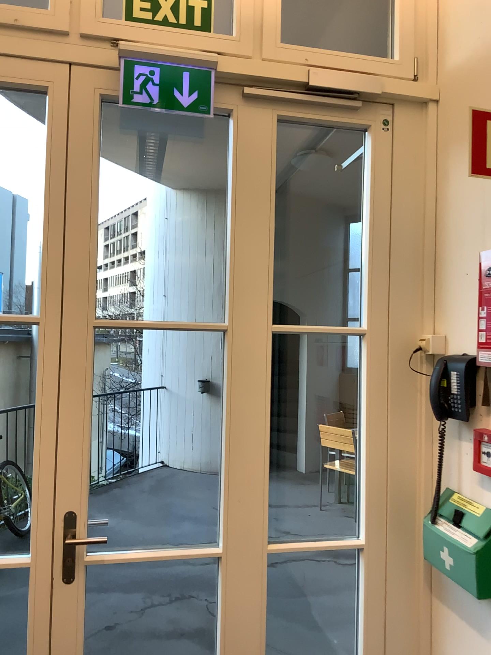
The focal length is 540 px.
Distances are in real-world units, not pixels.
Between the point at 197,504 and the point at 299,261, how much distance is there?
206 cm

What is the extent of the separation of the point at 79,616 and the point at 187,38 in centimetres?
196

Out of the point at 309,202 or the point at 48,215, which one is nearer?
the point at 48,215

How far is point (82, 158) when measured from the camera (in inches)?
71.4

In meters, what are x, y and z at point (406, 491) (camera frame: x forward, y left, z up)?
(2.02, -0.60, -0.63)

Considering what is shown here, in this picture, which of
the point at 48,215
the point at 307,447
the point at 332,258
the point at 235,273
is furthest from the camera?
the point at 307,447

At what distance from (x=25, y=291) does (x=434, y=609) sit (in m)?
3.69

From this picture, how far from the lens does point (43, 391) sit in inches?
71.5

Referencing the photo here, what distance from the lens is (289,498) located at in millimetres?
3916

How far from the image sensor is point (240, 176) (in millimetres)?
1954

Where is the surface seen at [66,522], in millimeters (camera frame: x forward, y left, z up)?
(1758, 574, -650)

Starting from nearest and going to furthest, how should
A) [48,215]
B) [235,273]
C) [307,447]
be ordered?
[48,215] < [235,273] < [307,447]

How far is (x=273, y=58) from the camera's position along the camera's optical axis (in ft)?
6.34

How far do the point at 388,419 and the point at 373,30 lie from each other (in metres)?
1.88

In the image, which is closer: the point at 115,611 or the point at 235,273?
the point at 235,273

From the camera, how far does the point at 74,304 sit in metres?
1.80

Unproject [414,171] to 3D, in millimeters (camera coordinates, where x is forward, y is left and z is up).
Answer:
(2062, -643, 563)

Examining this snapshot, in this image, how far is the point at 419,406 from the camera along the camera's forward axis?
201 cm

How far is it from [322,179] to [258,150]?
1.56 meters

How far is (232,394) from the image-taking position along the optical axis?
1.93 metres

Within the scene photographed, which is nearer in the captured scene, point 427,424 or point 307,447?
point 427,424

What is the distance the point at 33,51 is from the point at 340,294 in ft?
6.51

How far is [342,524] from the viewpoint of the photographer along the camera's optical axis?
307 centimetres
